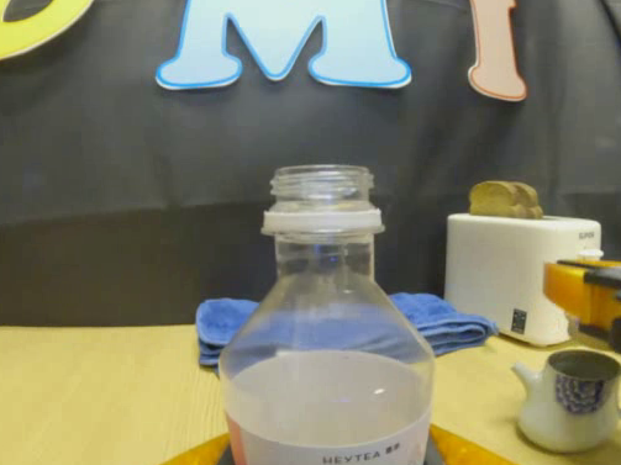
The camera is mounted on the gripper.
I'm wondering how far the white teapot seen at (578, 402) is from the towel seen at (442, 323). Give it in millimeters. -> 247mm
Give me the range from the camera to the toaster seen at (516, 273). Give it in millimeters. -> 443mm
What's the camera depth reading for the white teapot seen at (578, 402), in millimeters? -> 201mm
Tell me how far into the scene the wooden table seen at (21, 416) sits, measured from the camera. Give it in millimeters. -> 261mm
